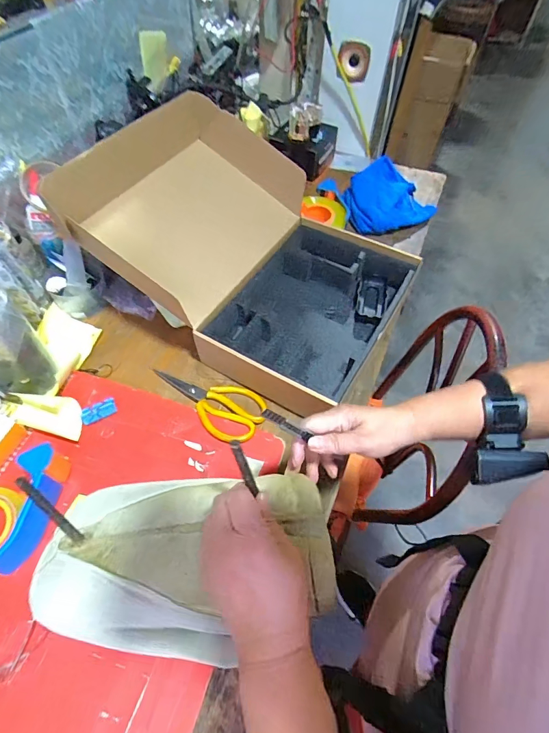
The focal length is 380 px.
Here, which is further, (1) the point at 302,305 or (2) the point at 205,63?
(2) the point at 205,63

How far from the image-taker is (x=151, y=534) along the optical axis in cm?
34.3

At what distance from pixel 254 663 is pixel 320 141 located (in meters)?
0.981

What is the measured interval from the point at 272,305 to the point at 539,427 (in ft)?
1.462

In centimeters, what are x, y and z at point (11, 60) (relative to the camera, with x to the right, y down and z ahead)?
(-41.5, -48.4, 60.7)

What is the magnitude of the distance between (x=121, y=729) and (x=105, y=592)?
8.19 inches

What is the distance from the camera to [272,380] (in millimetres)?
560

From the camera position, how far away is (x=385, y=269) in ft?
2.385

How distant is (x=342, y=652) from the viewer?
3.343 feet

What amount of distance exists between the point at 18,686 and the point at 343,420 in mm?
452

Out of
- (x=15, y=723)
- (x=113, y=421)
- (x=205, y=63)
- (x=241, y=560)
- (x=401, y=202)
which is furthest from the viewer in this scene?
(x=205, y=63)

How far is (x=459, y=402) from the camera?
378 mm

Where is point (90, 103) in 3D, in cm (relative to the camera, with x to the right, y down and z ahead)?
(-36.3, -52.0, 75.7)

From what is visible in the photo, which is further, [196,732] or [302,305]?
[302,305]

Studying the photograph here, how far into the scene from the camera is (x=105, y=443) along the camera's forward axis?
57.6 centimetres

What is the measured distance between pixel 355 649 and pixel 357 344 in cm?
87.5

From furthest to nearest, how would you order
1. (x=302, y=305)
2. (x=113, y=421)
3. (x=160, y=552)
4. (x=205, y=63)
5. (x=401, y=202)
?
(x=205, y=63) → (x=401, y=202) → (x=302, y=305) → (x=113, y=421) → (x=160, y=552)

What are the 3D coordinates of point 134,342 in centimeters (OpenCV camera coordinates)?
(-24.8, -4.2, 68.0)

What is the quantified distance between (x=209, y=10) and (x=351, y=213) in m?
1.063

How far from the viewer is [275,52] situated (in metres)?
0.915

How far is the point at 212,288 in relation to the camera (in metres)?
0.696

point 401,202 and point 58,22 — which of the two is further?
point 401,202

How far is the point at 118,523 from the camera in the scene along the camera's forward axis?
361mm
